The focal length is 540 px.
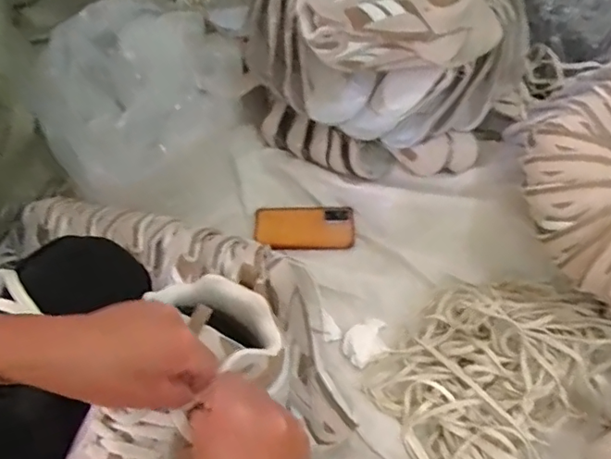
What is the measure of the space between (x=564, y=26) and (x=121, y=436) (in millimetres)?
1003

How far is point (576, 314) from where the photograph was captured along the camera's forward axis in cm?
71.9

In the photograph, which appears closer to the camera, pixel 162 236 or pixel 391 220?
pixel 162 236

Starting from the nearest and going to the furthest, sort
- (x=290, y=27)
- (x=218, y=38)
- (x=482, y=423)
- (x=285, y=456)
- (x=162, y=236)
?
(x=285, y=456) < (x=482, y=423) < (x=162, y=236) < (x=290, y=27) < (x=218, y=38)

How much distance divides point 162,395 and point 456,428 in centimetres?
48.0

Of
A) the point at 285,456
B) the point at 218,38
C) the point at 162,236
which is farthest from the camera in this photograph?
the point at 218,38

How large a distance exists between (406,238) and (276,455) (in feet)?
1.969

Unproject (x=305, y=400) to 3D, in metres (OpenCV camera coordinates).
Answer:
(-0.001, 0.189, 0.591)

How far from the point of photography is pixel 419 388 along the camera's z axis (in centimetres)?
71.6

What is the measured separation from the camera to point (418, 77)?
85.9 cm

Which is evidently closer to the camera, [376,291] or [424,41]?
[424,41]

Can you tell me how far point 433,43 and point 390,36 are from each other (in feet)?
0.200

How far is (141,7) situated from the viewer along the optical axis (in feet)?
3.015

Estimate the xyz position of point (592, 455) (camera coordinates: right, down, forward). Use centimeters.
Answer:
(34.5, 27.3, 64.4)

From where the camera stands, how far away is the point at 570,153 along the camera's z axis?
2.359 ft

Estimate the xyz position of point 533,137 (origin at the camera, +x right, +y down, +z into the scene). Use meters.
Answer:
(0.332, -0.134, 0.779)

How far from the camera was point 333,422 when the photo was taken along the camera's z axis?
61.9cm

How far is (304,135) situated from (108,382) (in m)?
0.683

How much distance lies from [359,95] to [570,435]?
586 millimetres

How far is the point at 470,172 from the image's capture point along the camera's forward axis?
0.899 m

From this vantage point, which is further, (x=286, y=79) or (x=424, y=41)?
(x=286, y=79)

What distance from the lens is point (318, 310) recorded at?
2.595 ft

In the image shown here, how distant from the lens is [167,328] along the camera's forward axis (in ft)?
1.051
